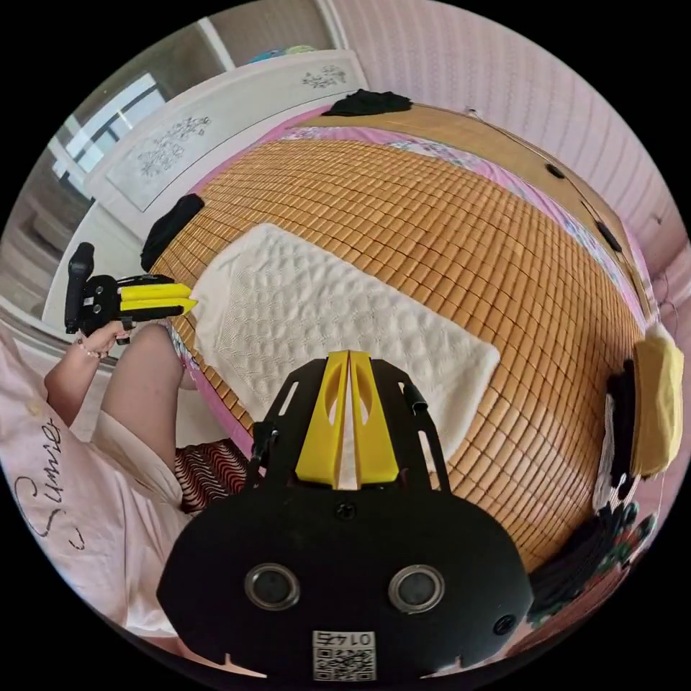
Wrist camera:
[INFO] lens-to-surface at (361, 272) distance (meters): 0.348
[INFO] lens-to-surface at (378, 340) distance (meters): 0.298
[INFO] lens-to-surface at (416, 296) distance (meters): 0.330
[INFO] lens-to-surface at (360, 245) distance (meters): 0.378
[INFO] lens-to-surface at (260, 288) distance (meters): 0.373
